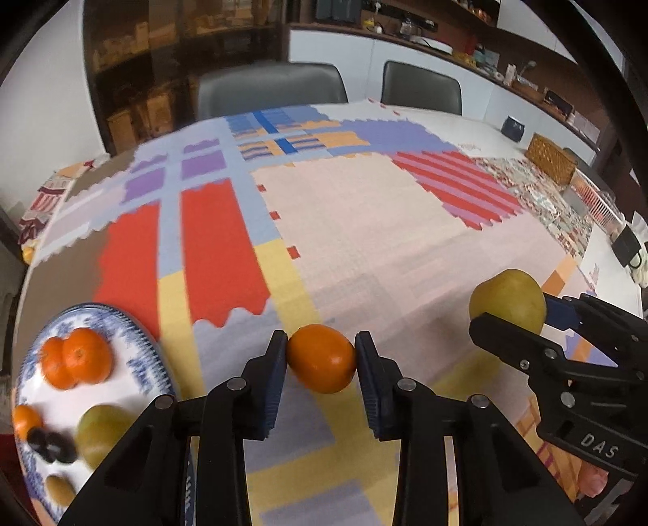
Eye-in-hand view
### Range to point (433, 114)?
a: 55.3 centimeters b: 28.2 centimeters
a: 55.3 centimeters

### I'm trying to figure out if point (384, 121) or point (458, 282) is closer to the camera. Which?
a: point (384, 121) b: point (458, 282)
b: point (458, 282)

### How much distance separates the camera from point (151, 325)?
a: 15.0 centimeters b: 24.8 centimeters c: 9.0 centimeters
a: 15.0 centimeters

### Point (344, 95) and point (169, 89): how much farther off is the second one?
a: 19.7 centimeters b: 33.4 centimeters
a: 19.7 centimeters

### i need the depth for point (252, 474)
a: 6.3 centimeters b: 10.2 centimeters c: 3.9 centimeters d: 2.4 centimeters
b: 10.2 centimeters

